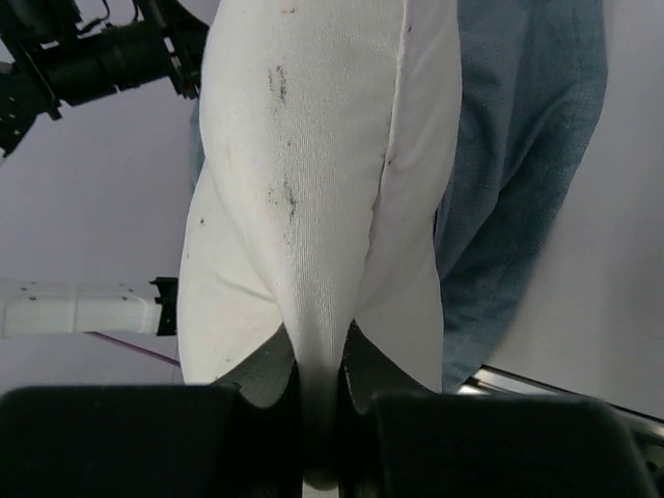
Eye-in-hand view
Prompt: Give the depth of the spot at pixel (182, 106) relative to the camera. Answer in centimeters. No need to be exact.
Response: approx. 89 centimeters

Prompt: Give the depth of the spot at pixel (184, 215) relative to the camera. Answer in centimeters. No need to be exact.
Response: approx. 92 centimeters

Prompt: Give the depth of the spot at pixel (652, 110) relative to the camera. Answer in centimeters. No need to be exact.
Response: approx. 26 centimeters

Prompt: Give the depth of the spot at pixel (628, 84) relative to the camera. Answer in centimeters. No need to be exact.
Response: approx. 28 centimeters

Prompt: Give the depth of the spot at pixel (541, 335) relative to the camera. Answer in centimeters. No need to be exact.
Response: approx. 30 centimeters

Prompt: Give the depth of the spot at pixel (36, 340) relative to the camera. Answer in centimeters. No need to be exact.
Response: approx. 77 centimeters

